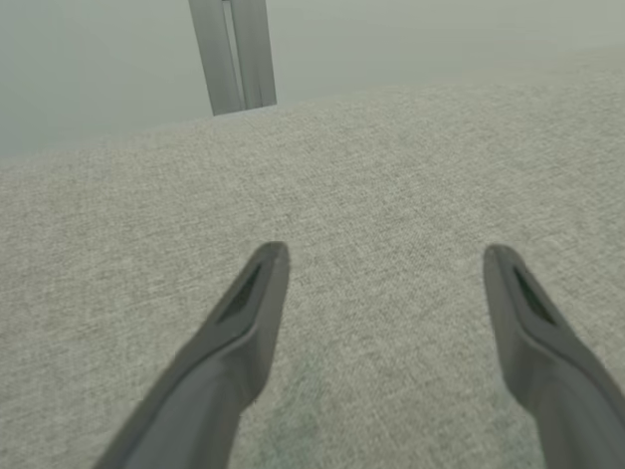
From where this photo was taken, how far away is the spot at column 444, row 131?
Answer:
8.8 in
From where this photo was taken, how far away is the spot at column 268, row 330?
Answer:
3.5 in
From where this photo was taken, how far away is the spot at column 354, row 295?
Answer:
5.5 in
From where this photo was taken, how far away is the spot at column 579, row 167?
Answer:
7.4 in
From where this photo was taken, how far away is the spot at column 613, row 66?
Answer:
11.8 in
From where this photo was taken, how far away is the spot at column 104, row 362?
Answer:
5.1 in
